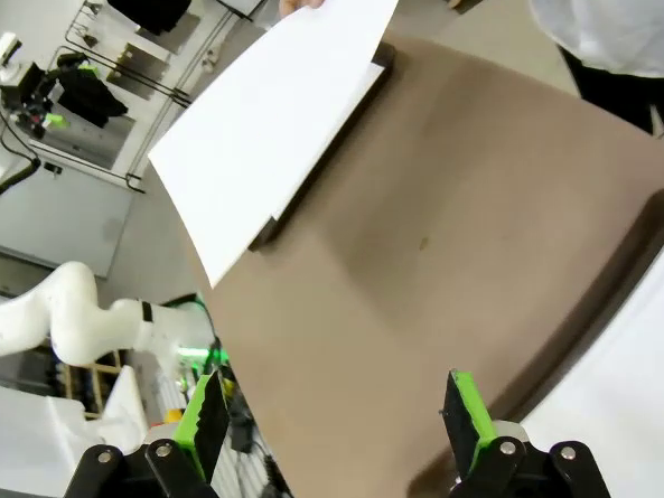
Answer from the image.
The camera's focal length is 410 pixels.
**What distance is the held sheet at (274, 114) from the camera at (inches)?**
Roughly 12.7 in.

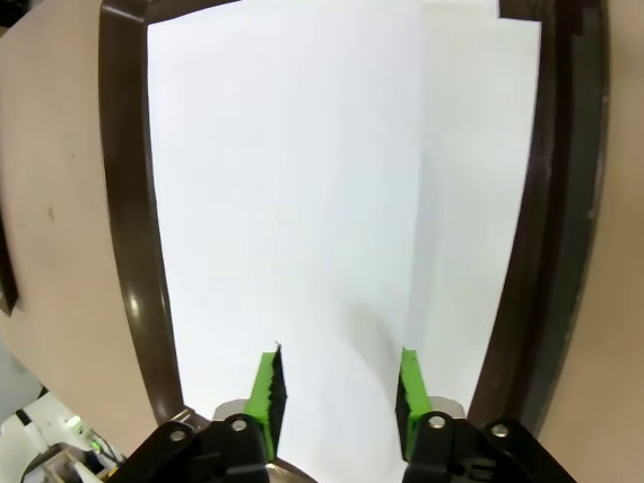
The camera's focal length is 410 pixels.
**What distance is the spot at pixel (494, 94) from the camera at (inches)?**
Roughly 5.7 in.

